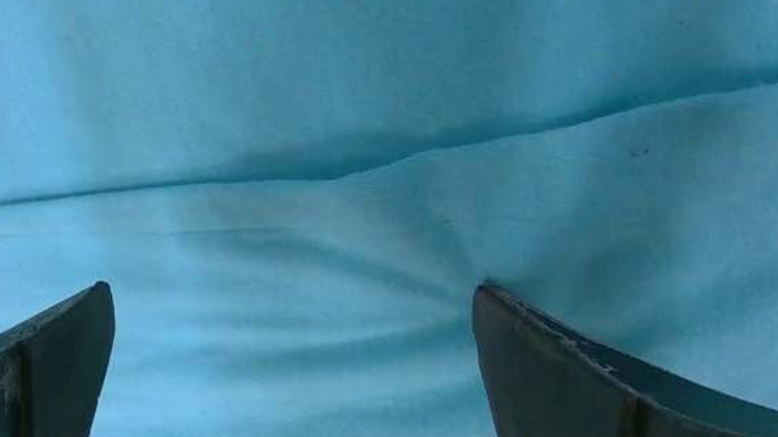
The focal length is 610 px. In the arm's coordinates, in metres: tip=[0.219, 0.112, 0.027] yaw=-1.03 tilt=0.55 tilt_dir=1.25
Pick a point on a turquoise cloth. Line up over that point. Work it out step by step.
Turquoise cloth: at (285, 99)
Where the gripper would land: (318, 261)
Error right in the picture ≈ -0.007 m
Error up in the picture ≈ 0.044 m
Picture right, in the arm's axes = (cos(yaw), sin(yaw)) = (cos(-1.03), sin(-1.03)) = (0.515, -0.857)
Picture up, in the arm's axes = (-sin(yaw), cos(yaw)) = (0.857, 0.515)
Move = error right × picture right + error up × picture up = -0.007 × (0.515, -0.857) + 0.044 × (0.857, 0.515) = (0.034, 0.029) m
Goal = tip + move = (0.219, 0.112) + (0.034, 0.029) = (0.253, 0.141) m
Length of the move = √(0.034² + 0.029²) = 0.045 m
Lined up already (within 0.02 m)? 0.045 ≥ 0.02, so no
